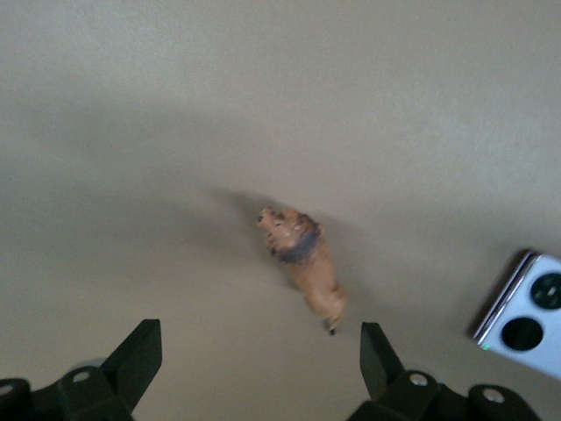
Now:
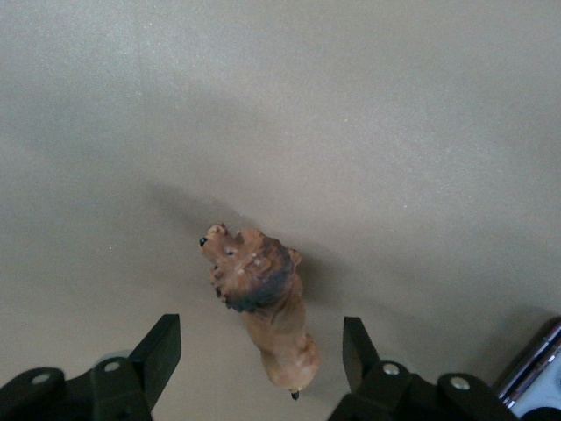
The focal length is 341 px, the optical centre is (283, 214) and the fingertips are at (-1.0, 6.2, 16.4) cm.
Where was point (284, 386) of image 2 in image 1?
[323, 316]
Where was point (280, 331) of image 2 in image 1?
[315, 275]
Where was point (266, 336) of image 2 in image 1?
[305, 279]
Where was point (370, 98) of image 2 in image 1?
[360, 104]
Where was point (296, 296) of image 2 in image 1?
[325, 251]
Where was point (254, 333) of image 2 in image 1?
[297, 278]
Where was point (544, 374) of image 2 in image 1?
[518, 291]
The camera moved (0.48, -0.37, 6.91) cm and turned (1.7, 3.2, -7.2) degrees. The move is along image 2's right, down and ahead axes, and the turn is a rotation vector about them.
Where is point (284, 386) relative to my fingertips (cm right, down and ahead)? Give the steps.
In image 1: (323, 316)
Lens distortion: small
Without the rotation = (323, 316) rotated by (-1.7, -3.2, 7.2) degrees = (290, 330)
Disparity in y = 330 - 386 = -56 px
Pixels from centre = 330 - 214 = 116 px
Depth = (focal length * move down - pixels from centre * move ahead) / disparity = (341 * (-0.37) - 116 * 6.91) / (-56) = (-126.17 - 801.56) / (-56) = -927.73 / (-56) = 16.6 cm
Right of the camera = (x - centre x) * depth / focal length = (284 - 283) * 16.6 / 341 = 0.0 cm
Down from the camera = (y - centre y) * depth / focal length = (386 - 214) * 16.6 / 341 = 8.4 cm
From the fingertips = (right, down, depth) - fingertips = (0.0, 8.4, 16.6) - (-1.0, 6.2, 16.4) = (1.0, 2.2, 0.2) cm
Between the fingers? no
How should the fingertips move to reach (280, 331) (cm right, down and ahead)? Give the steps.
In image 1: (315, 275)
Lens distortion: small
Without the rotation = (315, 275) rotated by (-1.7, -3.2, 7.2) degrees = (288, 288)
Disparity in y = 288 - 331 = -43 px
Pixels from centre = 288 - 214 = 74 px
Depth = (focal length * move down - pixels from centre * move ahead) / disparity = (341 * (-0.37) - 74 * 6.91) / (-43) = (-126.17 - 511.34) / (-43) = -637.51 / (-43) = 14.8 cm
Right of the camera = (x - centre x) * depth / focal length = (280 - 283) * 14.8 / 341 = -0.1 cm
Down from the camera = (y - centre y) * depth / focal length = (331 - 214) * 14.8 / 341 = 5.1 cm
From the fingertips = (right, down, depth) - fingertips = (-0.1, 5.1, 14.8) - (-1.0, 6.2, 16.4) = (0.9, -1.1, -1.6) cm
Between the fingers? maybe
